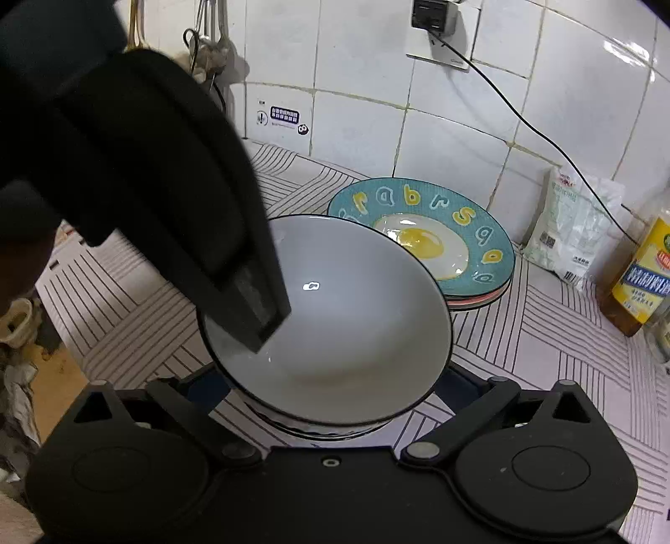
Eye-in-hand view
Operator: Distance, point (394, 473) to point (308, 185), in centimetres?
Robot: About 42.4 centimetres apart.
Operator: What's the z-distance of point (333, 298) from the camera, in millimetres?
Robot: The camera is 157 millimetres from point (333, 298).
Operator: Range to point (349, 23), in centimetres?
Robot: Approximately 31.6 centimetres.
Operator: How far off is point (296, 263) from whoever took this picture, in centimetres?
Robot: Maybe 15.6 centimetres.
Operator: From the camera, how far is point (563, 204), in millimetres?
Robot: The camera is 287 millimetres from point (563, 204).
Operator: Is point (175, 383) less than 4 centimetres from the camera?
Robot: No
